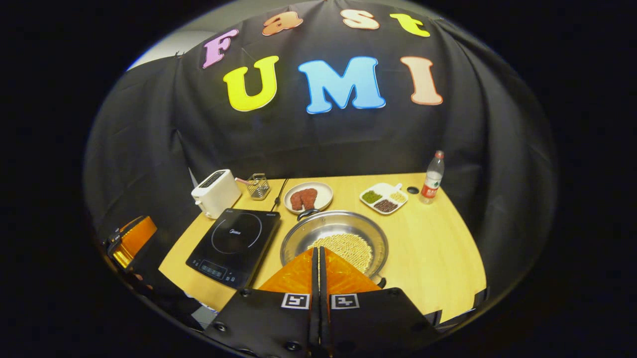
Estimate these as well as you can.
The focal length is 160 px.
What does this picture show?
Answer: A fisheye view over a gripper shows a wooden table set with cooking equipment and food, in front of a black curtain with colourful letters.
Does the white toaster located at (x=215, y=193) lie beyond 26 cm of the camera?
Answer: yep
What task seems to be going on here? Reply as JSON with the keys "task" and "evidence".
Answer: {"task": "a cooking or food preparation task", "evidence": "a gripper is over a table with a cooktop, a metal pan and dishes of food"}
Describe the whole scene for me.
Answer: A light wooden table holds a black cooktop, a white toaster, a metal pan with pale yellow pieces in it, a plate of reddish-brown food, a divided white dish and a bottle. A gripper with orange fingers reaches in from the bottom of the view. Behind the table hangs a black curtain with colourful letters spelling "Fast UMI".
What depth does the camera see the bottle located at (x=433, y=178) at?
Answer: about 45.8 cm
